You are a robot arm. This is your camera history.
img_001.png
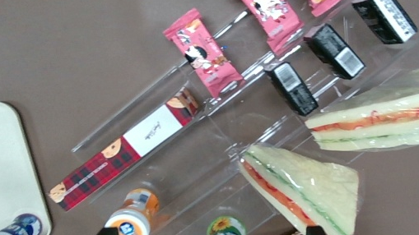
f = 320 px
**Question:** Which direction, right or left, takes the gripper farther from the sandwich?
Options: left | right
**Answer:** left

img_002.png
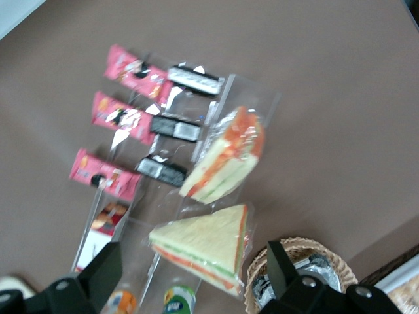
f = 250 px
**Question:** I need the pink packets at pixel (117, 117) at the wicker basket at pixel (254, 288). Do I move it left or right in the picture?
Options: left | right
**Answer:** right

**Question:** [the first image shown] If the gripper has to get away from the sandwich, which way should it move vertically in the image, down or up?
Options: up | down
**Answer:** down

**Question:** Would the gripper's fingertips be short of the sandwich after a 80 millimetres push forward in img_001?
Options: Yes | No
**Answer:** Yes

